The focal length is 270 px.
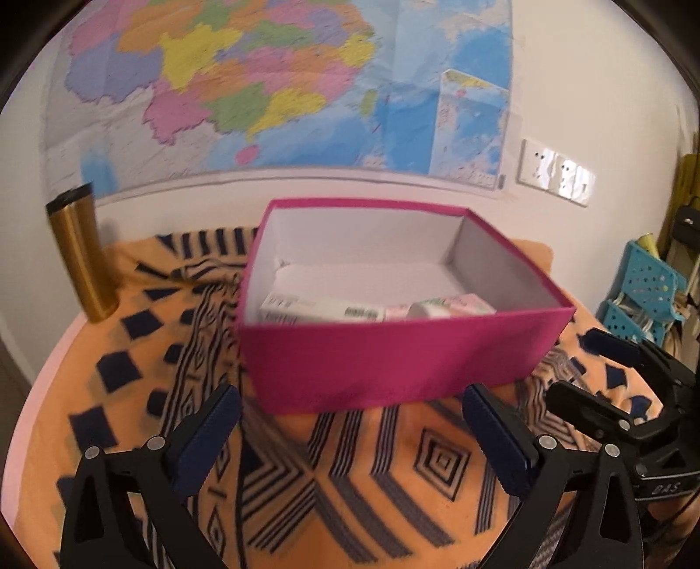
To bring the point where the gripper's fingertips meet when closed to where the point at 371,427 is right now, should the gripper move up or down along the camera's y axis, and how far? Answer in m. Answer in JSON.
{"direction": "down", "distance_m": 0.064}

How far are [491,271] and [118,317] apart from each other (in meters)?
0.517

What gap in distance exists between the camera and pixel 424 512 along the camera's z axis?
146 millimetres

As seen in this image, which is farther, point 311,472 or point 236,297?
point 236,297

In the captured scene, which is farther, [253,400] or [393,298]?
[393,298]

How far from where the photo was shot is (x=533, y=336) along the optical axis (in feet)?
0.650

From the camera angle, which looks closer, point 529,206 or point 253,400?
point 253,400

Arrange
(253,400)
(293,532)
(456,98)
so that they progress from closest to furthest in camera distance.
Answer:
1. (293,532)
2. (253,400)
3. (456,98)

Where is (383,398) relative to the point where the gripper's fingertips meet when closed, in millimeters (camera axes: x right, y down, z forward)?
(27, 41, 83)

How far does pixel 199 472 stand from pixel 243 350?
0.096 metres

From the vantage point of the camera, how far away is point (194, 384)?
21.7 cm

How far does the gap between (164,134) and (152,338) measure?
0.295 m

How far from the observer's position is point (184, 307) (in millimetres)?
306

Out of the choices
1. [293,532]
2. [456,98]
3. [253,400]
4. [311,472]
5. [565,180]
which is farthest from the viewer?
[565,180]

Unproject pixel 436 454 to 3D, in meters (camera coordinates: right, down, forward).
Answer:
(0.068, 0.118, 0.185)

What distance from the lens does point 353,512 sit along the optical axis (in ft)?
0.481

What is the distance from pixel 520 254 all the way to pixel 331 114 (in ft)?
0.993

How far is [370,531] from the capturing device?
0.444ft

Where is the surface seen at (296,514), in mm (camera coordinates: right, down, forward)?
(-37, 141, 142)

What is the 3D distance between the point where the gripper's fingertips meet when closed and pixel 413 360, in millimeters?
69

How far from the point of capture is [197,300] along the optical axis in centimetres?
32.2

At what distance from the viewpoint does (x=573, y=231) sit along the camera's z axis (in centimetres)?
44.3

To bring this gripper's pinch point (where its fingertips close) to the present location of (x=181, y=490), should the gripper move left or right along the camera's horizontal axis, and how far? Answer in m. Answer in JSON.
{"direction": "left", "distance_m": 0.048}

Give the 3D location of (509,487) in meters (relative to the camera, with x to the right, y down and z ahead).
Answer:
(0.051, 0.058, 0.061)

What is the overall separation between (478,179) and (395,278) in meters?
0.226

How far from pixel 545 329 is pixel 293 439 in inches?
9.29

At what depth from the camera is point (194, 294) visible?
33.1 cm
